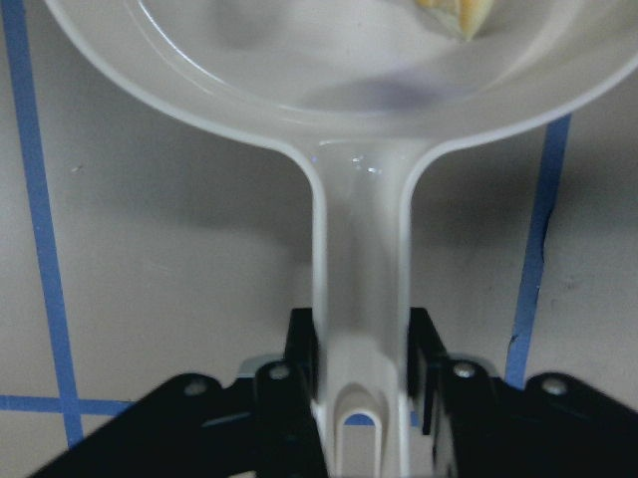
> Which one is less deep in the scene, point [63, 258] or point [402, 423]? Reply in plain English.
Point [402, 423] is in front.
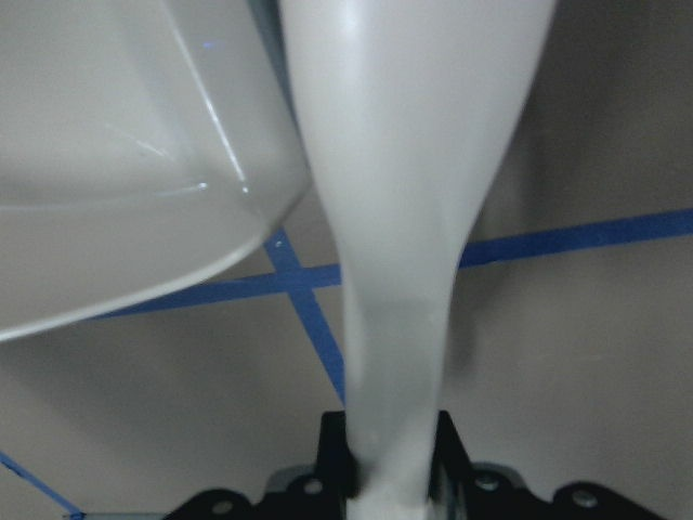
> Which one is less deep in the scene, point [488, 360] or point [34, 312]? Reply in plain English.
Point [34, 312] is in front.
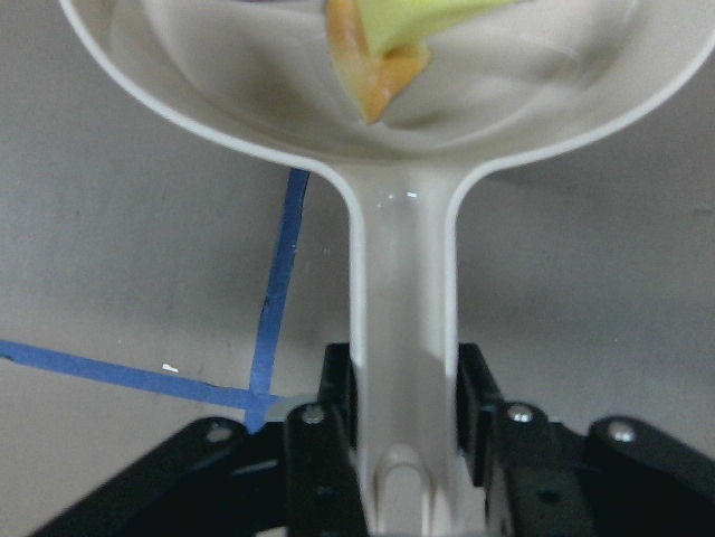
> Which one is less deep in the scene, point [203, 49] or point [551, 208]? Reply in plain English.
Point [203, 49] is in front.
